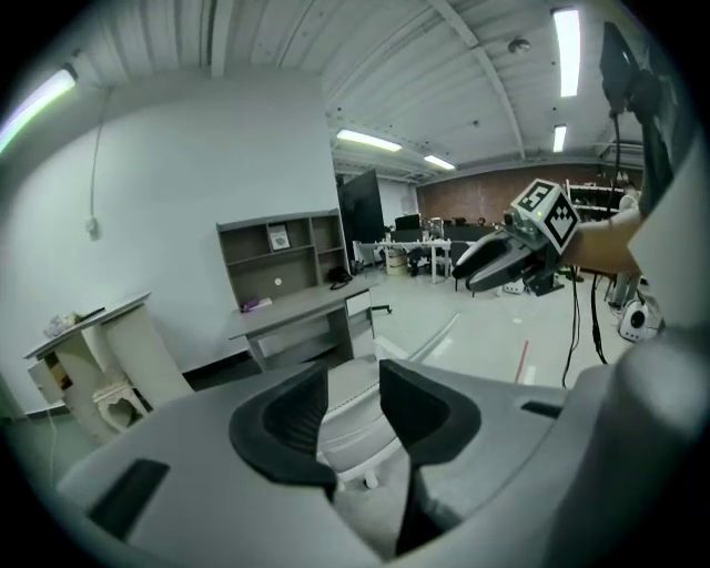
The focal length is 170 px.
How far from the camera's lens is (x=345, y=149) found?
287.7 centimetres

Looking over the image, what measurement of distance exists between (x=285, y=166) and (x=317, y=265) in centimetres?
83.6

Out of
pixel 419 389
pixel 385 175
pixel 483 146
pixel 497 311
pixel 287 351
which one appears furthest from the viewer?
pixel 385 175

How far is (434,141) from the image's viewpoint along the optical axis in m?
2.76

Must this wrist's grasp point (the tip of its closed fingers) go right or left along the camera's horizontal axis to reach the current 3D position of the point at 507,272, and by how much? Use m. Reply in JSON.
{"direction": "right", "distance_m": 0.200}

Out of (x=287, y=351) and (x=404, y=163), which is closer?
(x=287, y=351)

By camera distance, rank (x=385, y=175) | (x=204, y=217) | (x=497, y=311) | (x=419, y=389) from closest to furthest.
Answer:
1. (x=419, y=389)
2. (x=204, y=217)
3. (x=497, y=311)
4. (x=385, y=175)

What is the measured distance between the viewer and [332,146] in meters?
2.70

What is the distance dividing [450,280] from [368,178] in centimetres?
248.6

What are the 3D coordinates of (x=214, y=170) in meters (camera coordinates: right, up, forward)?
(-0.953, 0.779, 0.839)

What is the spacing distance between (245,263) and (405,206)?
5.11 metres

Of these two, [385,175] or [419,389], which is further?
[385,175]

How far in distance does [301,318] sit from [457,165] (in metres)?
5.88

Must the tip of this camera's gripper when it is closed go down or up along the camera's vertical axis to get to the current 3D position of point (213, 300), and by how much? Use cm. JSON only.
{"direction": "down", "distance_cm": 7.8}

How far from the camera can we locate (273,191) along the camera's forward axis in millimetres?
1106

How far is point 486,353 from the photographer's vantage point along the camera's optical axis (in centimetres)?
114.4

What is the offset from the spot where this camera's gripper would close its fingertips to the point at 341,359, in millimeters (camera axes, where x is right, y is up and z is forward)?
(-100, -650, 1306)

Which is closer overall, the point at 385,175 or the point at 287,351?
the point at 287,351

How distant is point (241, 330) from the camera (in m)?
0.78

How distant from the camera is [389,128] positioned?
2.35m

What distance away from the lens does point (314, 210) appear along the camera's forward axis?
4.316ft

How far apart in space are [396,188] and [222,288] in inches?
205.03

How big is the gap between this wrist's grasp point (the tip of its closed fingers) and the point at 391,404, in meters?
0.04

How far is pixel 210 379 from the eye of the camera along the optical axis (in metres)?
0.92

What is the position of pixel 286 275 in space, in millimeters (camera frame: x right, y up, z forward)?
(-509, 48, 1268)

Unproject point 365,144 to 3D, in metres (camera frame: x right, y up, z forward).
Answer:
(0.282, 2.728, 2.771)

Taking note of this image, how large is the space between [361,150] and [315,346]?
376.1cm
